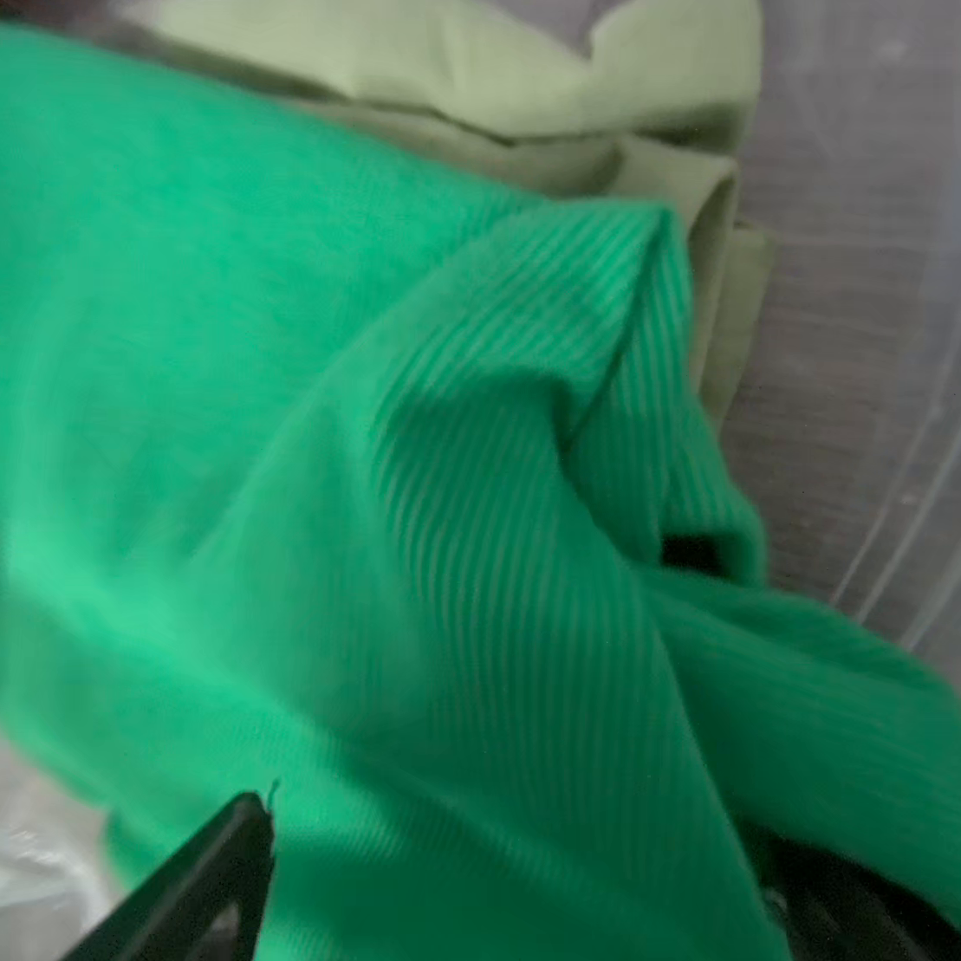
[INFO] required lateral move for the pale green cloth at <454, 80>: Left
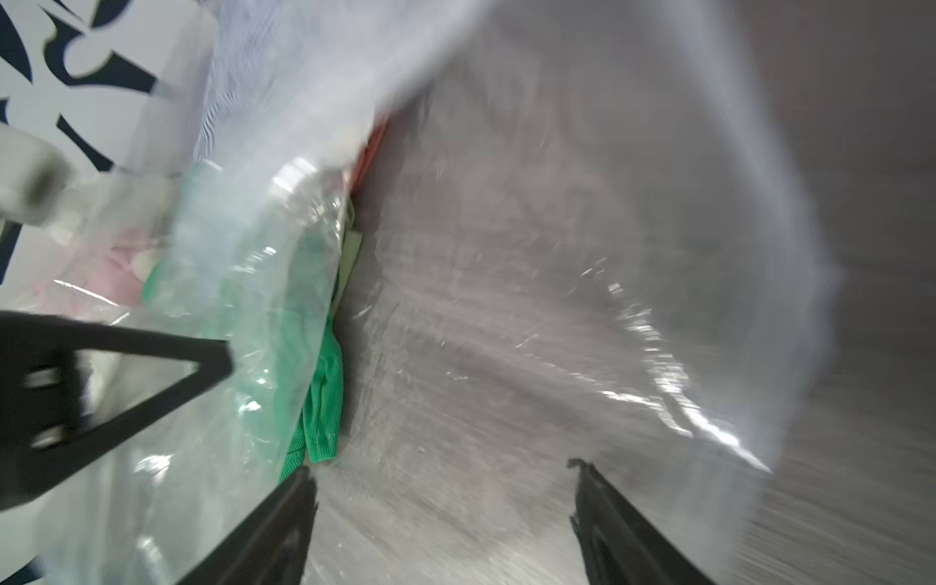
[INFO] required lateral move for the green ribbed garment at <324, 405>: Left
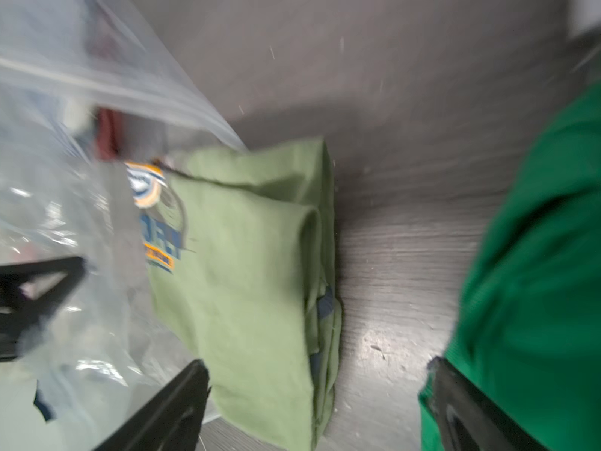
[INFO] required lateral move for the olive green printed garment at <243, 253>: Left
